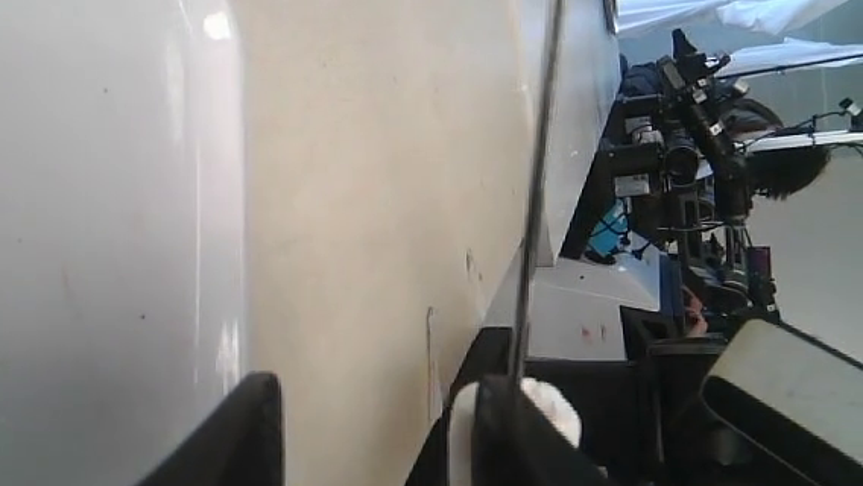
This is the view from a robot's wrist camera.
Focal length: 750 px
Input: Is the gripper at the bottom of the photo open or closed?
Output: It is open.
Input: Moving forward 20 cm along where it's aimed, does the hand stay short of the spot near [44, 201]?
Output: no
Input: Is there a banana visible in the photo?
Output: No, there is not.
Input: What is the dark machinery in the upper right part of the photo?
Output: It appears to be a black robotic arm or similar mechanical equipment with cables.
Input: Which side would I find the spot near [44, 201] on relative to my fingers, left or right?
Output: left
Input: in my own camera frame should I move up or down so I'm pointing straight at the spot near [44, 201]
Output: up
